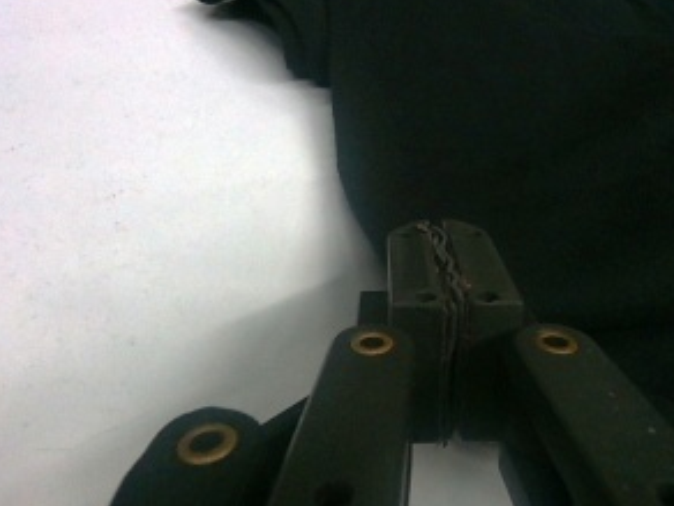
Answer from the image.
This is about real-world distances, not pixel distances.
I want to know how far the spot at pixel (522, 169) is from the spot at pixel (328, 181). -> 6.8 centimeters.
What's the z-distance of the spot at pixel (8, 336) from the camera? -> 12.9 centimeters.
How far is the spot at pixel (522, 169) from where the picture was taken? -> 17.0 centimeters.
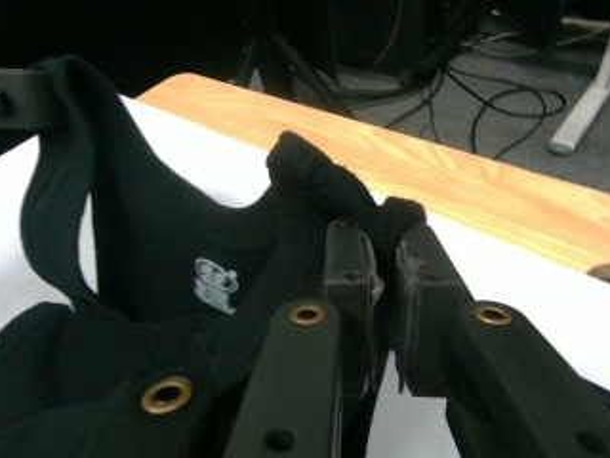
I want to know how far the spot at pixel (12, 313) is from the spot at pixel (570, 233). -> 38.5 centimeters.
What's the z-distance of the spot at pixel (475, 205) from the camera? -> 30.7 centimeters.
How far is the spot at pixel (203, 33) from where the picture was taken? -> 133.9 centimeters.
